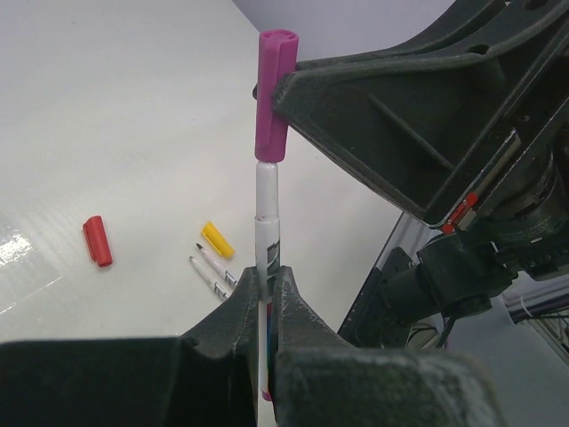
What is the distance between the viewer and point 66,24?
1.227 ft

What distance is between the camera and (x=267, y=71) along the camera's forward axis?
10.7 centimetres

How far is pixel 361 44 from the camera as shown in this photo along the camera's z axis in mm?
602

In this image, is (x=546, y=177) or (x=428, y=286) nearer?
(x=546, y=177)

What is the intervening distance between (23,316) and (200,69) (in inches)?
14.52

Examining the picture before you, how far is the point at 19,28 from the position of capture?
33.7cm

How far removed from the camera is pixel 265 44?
104 mm

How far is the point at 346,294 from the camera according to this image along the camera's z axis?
42.5 centimetres

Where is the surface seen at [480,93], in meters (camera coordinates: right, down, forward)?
(0.076, -0.049, 0.136)

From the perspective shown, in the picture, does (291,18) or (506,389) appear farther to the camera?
(291,18)

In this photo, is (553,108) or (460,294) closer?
(553,108)

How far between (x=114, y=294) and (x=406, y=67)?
0.259 metres

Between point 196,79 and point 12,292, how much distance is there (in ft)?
1.093

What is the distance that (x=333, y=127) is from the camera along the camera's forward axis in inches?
4.72

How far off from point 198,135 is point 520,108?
0.341 m

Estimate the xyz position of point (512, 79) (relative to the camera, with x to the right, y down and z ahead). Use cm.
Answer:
(8.7, -5.3, 13.3)

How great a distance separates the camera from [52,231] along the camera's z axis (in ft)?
0.871

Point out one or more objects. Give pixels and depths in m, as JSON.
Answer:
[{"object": "white pen", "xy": [268, 227], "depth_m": 0.131}, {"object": "yellow cap", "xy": [217, 239], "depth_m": 0.344}, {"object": "red cap", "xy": [98, 240], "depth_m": 0.273}, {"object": "magenta pen cap", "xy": [272, 98], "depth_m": 0.109}]
